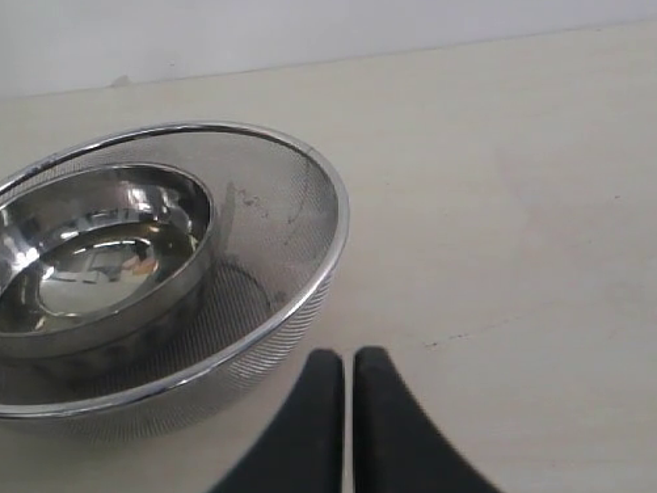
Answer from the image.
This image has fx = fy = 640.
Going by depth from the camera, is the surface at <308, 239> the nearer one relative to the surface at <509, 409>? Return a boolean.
false
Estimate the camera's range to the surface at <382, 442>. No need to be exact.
About 8 centimeters.
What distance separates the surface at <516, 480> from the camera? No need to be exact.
Its depth is about 28 centimeters.
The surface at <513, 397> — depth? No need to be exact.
The surface at <513, 397> sits about 32 centimeters away.
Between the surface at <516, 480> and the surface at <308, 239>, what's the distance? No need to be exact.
Around 17 centimeters.
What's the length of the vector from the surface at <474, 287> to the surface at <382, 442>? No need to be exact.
The distance is about 30 centimeters.
